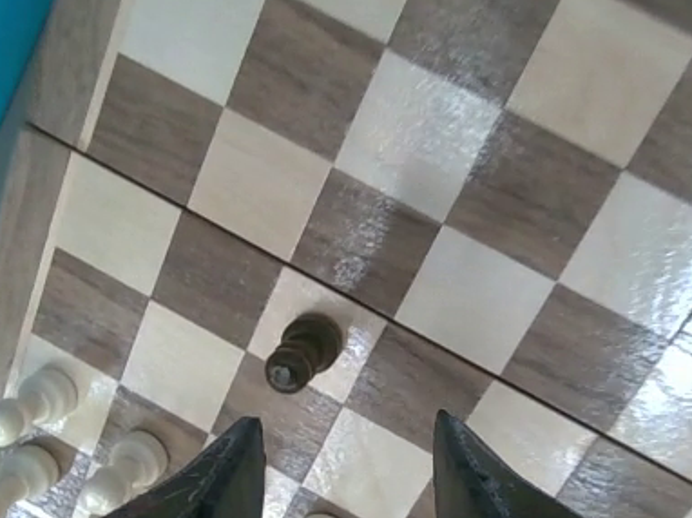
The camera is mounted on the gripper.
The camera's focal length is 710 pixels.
From the look of it, the surface at 421,9 is 6.5 inches from the camera.
The surface at 192,267 lies at roughly 7.6 inches from the camera.
The surface at 40,258 sits 8.0 inches from the camera.
The surface at 394,408 and the surface at 422,335 sit about 0.9 inches from each other.
The actual distance between the surface at 553,308 and the surface at 421,9 is close to 3.0 inches.
Looking through the camera, the surface at 422,335 is about 7.1 inches away.
